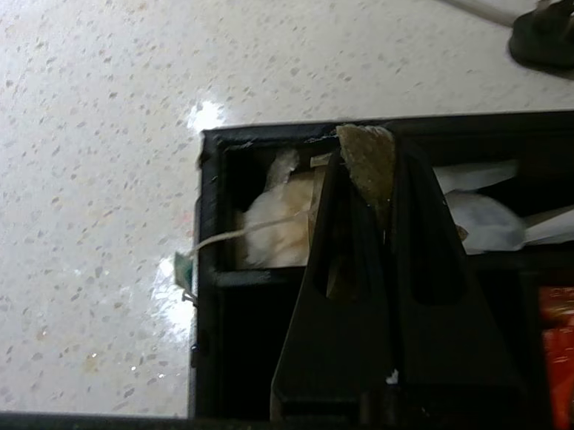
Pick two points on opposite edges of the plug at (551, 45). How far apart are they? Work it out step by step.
True span ≈ 3.5 cm
Edges: (537, 5), (561, 70)
Span in pixels = √((561 - 537)² + (70 - 5)²) = 69 px
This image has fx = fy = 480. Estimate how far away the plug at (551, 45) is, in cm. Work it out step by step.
Depth = focal length × true span / span in pixels = 480 × 3.5 / 69 = 24.3 cm
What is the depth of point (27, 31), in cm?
26.3
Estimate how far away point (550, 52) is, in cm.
23.7
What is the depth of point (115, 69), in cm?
24.8
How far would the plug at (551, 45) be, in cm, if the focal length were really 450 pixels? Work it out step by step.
Depth = focal length × true span / span in pixels = 450 × 3.5 / 69 = 22.8 cm
